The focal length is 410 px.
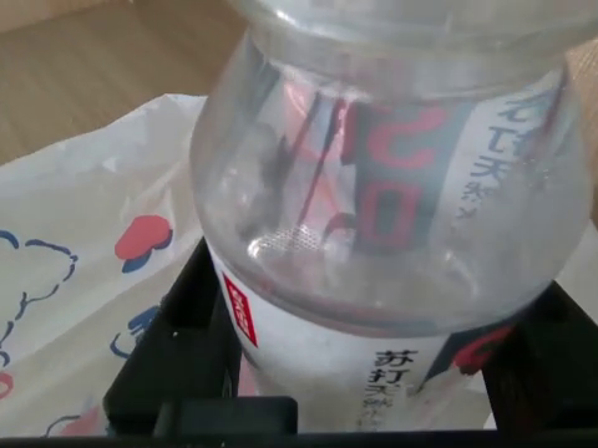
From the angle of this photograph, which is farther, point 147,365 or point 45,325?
point 45,325

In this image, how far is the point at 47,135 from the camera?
1.113 feet

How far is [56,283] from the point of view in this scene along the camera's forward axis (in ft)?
0.544

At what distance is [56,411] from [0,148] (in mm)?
243

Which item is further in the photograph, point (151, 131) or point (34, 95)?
point (34, 95)

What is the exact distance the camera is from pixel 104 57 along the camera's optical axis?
0.406 meters

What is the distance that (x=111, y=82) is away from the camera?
0.379 meters

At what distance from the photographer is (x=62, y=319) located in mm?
174

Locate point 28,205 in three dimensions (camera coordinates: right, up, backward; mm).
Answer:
(-91, 6, -141)

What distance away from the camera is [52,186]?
150 mm

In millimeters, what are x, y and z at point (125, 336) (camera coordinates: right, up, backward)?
(-82, -54, -199)

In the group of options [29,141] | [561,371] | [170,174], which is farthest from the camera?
[29,141]

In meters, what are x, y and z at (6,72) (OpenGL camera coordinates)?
(-0.276, 0.144, -0.398)

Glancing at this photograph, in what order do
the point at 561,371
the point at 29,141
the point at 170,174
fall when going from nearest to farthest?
the point at 561,371, the point at 170,174, the point at 29,141

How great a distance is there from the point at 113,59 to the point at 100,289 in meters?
0.306

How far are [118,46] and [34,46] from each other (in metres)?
0.091

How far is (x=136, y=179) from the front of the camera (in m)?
0.161

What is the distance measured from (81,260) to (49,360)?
0.047 m

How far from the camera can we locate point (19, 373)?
0.555 feet

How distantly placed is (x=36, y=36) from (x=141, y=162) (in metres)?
0.382

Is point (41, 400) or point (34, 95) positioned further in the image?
point (34, 95)

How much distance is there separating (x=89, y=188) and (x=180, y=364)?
0.105 m

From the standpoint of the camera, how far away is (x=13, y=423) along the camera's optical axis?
0.575 feet
